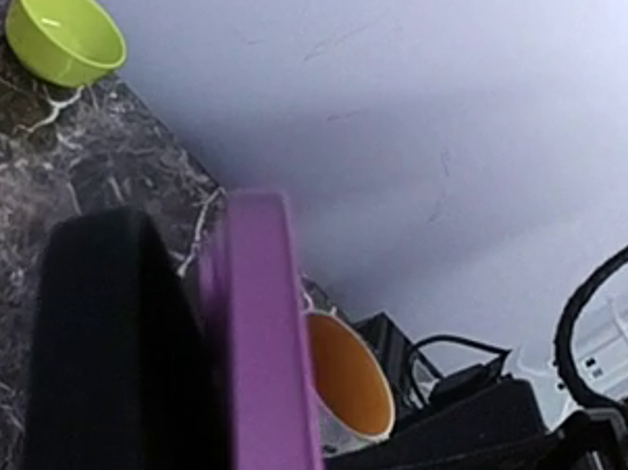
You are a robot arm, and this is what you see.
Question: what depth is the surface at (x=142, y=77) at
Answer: 0.75 meters

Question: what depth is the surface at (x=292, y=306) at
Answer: 0.07 meters

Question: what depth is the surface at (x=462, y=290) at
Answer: 0.78 meters

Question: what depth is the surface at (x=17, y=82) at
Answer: 0.53 meters

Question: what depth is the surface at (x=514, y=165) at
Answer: 0.71 meters

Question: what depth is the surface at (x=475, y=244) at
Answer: 0.75 meters

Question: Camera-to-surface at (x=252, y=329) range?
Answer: 0.07 meters

